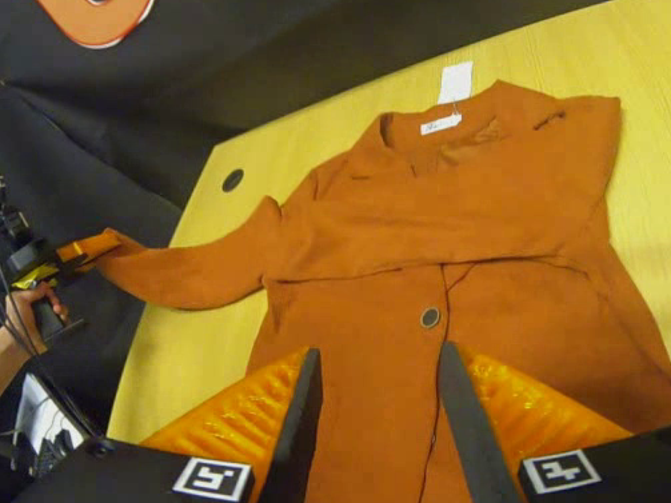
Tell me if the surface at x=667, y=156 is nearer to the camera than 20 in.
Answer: Yes
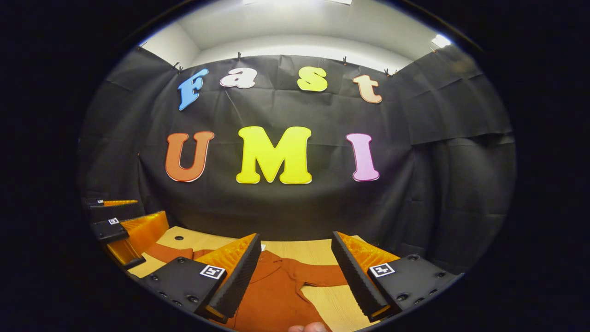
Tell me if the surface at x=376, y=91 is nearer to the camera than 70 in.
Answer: Yes
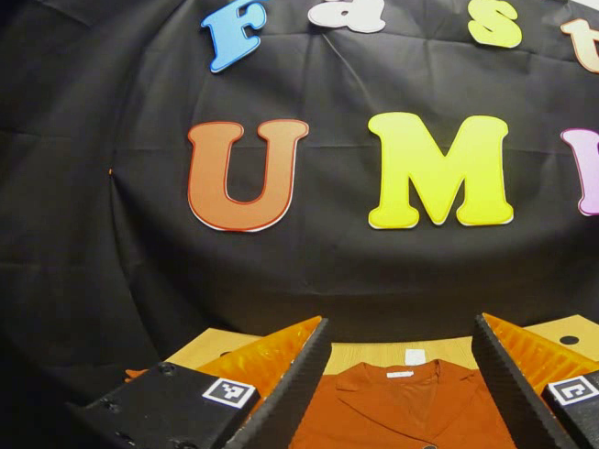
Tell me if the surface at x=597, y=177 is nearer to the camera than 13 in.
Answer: No
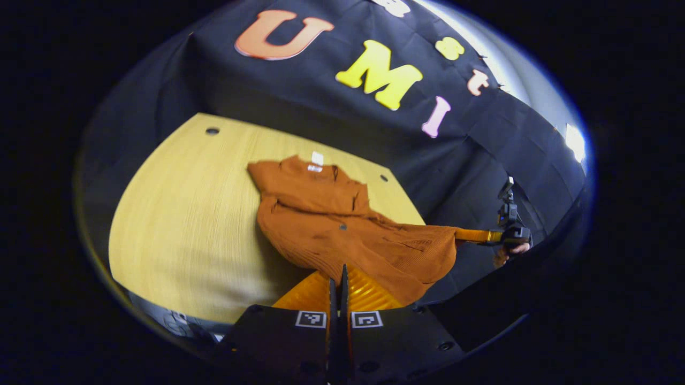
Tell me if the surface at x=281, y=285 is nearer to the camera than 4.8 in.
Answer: No
